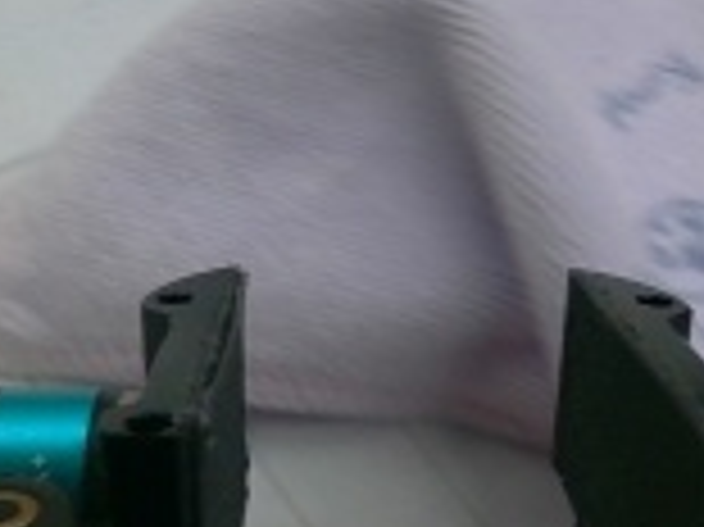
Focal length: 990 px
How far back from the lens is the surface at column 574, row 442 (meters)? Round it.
0.10 m
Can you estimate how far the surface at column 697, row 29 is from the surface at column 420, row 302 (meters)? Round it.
0.10 m
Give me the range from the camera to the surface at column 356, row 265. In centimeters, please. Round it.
13 cm
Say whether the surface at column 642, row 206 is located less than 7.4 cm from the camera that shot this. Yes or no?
no
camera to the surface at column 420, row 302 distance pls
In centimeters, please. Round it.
12 cm
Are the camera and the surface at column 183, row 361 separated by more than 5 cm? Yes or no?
yes
